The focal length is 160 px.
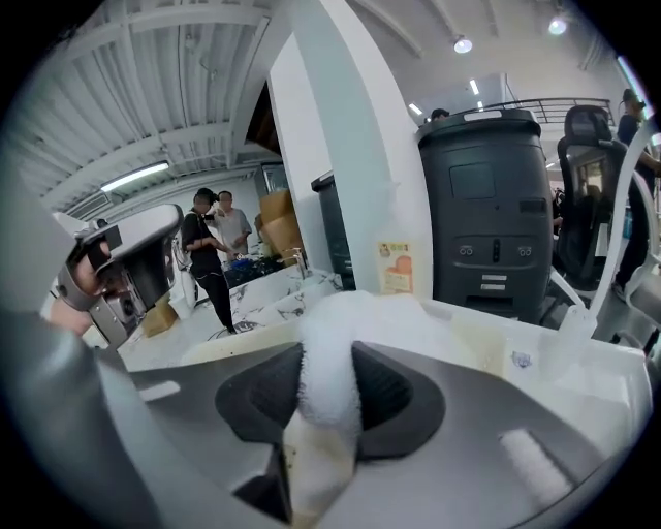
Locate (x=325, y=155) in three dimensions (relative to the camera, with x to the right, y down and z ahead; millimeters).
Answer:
(-25, -1025, 1284)

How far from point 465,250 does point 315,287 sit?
63.0cm

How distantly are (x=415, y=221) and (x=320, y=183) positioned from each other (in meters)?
0.74

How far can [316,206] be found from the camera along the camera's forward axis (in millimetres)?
1311

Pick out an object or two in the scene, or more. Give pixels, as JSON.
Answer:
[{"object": "towel", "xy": [340, 310]}]

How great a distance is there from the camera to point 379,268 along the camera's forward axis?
0.33 metres

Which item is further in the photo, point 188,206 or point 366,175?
point 188,206

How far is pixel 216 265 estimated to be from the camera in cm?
130.4

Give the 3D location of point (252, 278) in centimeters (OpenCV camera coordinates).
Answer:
(-65.3, 11.6, 126.1)

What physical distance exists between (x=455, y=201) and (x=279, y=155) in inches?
121.12

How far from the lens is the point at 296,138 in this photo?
3.660 ft

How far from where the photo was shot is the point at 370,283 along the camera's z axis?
556 millimetres

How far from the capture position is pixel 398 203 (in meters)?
0.37

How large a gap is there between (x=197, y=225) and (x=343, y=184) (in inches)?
56.22

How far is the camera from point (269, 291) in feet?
2.60

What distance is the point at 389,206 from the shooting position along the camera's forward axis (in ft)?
1.26

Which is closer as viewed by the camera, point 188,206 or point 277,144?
point 277,144

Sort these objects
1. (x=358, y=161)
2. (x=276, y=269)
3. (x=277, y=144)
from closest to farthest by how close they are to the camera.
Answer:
(x=358, y=161)
(x=276, y=269)
(x=277, y=144)
